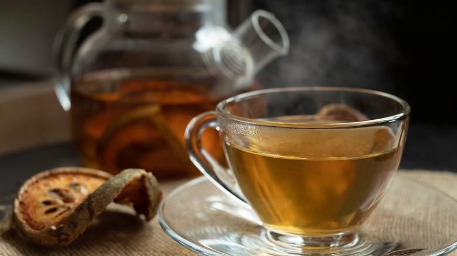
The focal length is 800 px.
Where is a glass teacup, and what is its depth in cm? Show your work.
Pixel: (306, 159)
Edge pixels: (190, 155), (399, 161)
Span in pixels = sqrt((399 - 190)**2 + (161 - 155)**2) = 209 px
True span ~ 10.2 cm
Depth = focal length * true span / span in pixels = 800 * 10.2 / 209 = 39.0 cm
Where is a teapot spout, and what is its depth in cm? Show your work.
Pixel: (248, 50)
Edge pixels: (215, 76), (280, 23)
Span in pixels = sqrt((280 - 215)**2 + (76 - 23)**2) = 84 px
True span ~ 5.7 cm
Depth = focal length * true span / span in pixels = 800 * 5.7 / 84 = 54.3 cm
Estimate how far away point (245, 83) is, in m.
0.55
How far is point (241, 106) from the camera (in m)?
0.43
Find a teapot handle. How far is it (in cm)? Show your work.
Pixel: (70, 46)
Edge pixels: (60, 103), (84, 5)
Span in pixels = sqrt((84 - 60)**2 + (103 - 5)**2) = 101 px
True span ~ 7.6 cm
Depth = focal length * true span / span in pixels = 800 * 7.6 / 101 = 60.2 cm
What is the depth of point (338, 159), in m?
0.38
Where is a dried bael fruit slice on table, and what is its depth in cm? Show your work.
Pixel: (78, 201)
Edge pixels: (13, 216), (157, 183)
Span in pixels = sqrt((157 - 13)**2 + (216 - 183)**2) = 148 px
True span ~ 7.7 cm
Depth = focal length * true span / span in pixels = 800 * 7.7 / 148 = 41.6 cm
